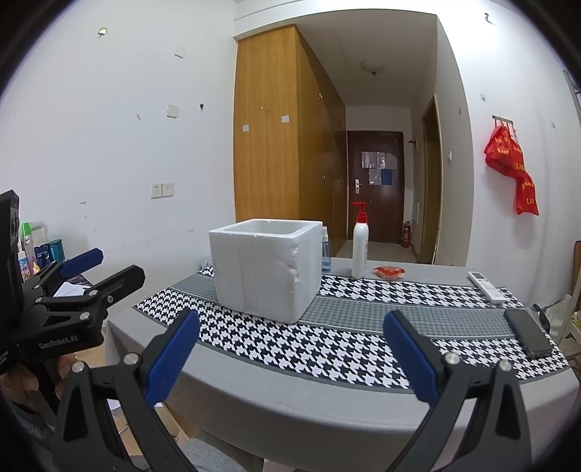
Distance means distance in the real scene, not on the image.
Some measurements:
Q: How far is it from the spot at pixel [404, 399] over to the spot at pixel [343, 260]?
A: 55.5 centimetres.
Q: Tell me the distance between the spot at pixel [468, 276] and the spot at pixel [281, 179].
A: 145.0 centimetres.
Q: how far away is the spot at pixel [398, 79] from the camera in this shot
A: 211.7 centimetres.
Q: Give me the direct distance from the spot at pixel [444, 135] to the spot at pixel [187, 324].
A: 234.5 centimetres.
Q: In this image, is the spot at pixel [468, 276] over 80 centimetres away from the camera?
A: No.
Q: Along the viewing direction, how far away is the spot at pixel [404, 399]?
A: 20.1 centimetres.
Q: What margin of depth does the spot at pixel [444, 135] have over the spot at pixel [343, 260]?
A: 79.3 centimetres.
